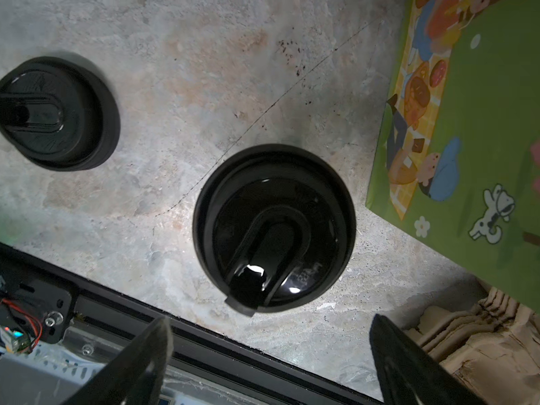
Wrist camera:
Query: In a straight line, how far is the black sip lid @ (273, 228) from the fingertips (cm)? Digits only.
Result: 4
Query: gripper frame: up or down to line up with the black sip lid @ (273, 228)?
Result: up
